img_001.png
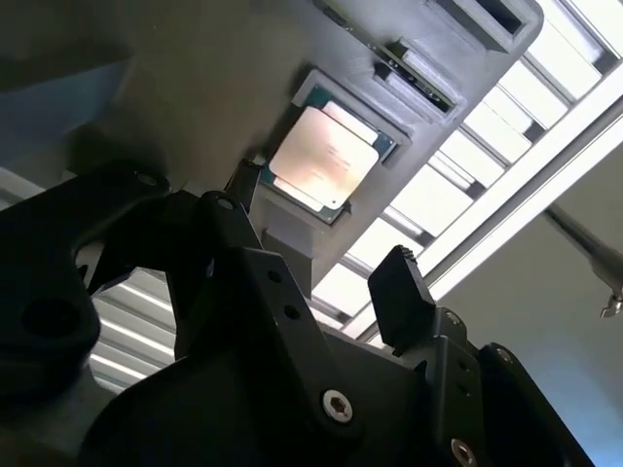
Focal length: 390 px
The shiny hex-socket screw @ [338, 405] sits 6.3 cm from the camera.
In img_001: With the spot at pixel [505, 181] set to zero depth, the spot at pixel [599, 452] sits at 166.8 cm.
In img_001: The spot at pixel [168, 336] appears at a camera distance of 27.3 cm.
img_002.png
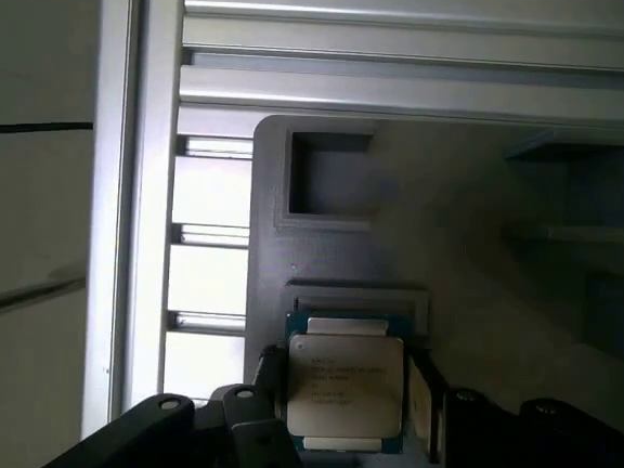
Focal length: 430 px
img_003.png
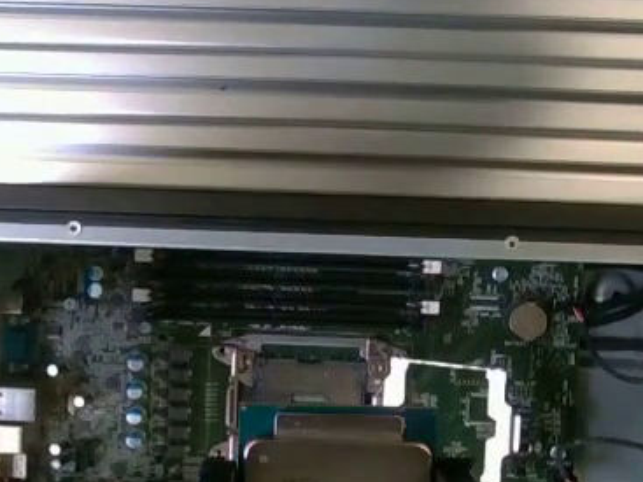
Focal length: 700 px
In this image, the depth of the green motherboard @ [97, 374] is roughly 36.1 cm.
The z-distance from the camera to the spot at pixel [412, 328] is 36.6 cm.
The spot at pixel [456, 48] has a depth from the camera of 39.5 cm.
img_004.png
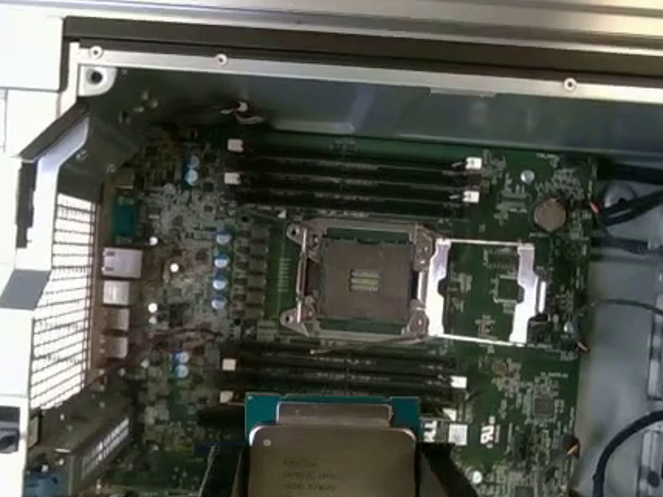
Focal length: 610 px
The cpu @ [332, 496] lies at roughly 15.5 cm from the camera.
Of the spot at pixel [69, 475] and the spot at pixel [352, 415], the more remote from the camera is the spot at pixel [69, 475].
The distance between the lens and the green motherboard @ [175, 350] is 38.4 cm.
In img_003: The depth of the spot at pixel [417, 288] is 36.3 cm.
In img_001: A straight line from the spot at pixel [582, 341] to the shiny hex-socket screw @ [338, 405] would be 177.4 cm long.
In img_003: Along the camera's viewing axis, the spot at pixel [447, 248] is 22.0 cm out.
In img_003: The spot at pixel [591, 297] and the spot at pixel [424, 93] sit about 14.6 cm from each other.
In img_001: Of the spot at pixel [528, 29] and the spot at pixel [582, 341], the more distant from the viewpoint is the spot at pixel [582, 341].
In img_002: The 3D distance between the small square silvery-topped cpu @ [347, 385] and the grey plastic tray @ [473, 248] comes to 7.9 cm.
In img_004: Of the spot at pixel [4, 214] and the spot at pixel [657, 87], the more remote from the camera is the spot at pixel [4, 214].
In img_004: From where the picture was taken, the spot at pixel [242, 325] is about 38.9 cm away.
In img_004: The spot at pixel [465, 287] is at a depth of 40.0 cm.
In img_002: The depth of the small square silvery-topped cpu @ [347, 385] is 15.6 cm.
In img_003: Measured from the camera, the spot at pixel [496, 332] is 37.2 cm away.
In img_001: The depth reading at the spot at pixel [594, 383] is 159.1 cm.
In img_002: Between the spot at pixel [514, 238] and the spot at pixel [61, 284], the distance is 110.9 cm.
